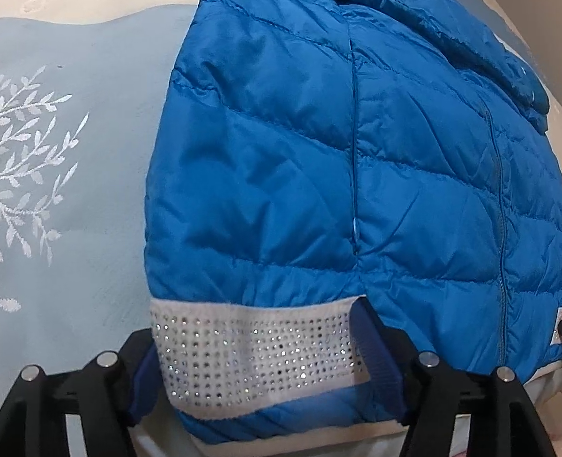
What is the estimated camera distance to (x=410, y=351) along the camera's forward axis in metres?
0.08

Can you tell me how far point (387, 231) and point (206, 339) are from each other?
95 mm

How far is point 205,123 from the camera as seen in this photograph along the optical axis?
0.350 feet

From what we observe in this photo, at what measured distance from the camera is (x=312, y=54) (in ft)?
0.44

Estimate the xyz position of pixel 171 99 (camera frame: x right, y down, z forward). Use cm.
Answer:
(-4.4, -5.4, 10.4)

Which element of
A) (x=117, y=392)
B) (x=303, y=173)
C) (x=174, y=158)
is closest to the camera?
(x=117, y=392)

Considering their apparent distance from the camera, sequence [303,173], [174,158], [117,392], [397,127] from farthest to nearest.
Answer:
1. [397,127]
2. [303,173]
3. [174,158]
4. [117,392]

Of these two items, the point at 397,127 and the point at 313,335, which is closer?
the point at 313,335

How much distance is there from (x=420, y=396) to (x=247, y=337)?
0.207 feet

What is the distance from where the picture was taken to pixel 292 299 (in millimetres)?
113

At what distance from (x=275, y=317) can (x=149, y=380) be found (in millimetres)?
53

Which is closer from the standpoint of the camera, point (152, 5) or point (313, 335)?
point (313, 335)

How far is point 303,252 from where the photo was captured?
118mm

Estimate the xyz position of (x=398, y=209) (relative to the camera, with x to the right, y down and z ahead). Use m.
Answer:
(0.059, -0.009, 0.136)

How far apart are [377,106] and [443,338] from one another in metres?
0.13

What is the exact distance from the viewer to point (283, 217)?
4.59 inches

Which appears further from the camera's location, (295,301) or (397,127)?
(397,127)

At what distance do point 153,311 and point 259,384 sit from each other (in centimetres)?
4.6

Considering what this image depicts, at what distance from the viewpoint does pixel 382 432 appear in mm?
114

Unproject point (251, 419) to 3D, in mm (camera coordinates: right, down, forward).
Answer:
(-10, 70, 88)

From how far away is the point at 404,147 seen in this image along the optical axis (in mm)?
145

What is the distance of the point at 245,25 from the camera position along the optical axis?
121 millimetres

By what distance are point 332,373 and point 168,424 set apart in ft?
0.27
